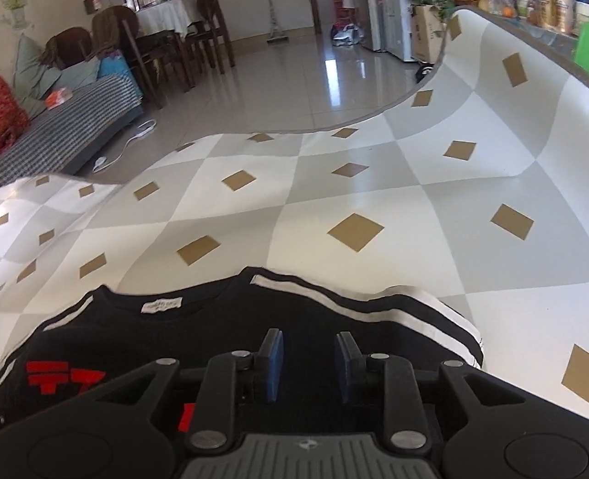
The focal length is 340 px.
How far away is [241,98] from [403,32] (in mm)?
1143

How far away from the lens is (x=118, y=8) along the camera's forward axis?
1.591 meters

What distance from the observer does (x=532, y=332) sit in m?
0.212

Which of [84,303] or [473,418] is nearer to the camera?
[473,418]

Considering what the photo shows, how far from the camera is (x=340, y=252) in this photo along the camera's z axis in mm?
323

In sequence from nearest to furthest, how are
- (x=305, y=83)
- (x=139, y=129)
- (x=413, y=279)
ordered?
(x=413, y=279) < (x=139, y=129) < (x=305, y=83)

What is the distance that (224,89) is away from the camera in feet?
7.194

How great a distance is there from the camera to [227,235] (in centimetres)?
38.2

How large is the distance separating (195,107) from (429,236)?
1.969 metres

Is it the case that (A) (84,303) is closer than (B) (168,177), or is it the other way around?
(A) (84,303)

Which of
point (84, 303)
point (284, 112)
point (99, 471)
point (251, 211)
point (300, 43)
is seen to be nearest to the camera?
point (99, 471)

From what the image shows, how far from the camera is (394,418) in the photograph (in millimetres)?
60

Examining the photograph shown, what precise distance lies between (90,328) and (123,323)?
0.033 meters

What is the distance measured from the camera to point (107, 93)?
5.258ft

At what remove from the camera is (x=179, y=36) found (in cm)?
212.4

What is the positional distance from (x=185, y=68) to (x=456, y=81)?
2.387 metres

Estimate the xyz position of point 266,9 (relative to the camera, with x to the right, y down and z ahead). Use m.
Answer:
(-0.399, -3.038, 3.762)

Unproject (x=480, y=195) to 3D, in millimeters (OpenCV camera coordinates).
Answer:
(215, -54, 354)

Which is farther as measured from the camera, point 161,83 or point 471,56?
point 161,83

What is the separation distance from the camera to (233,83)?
2.295 m

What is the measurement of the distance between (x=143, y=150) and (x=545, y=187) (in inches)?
63.20

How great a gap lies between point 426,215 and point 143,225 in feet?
1.268

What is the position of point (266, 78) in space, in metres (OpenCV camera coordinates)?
(-0.206, -1.152, 2.258)
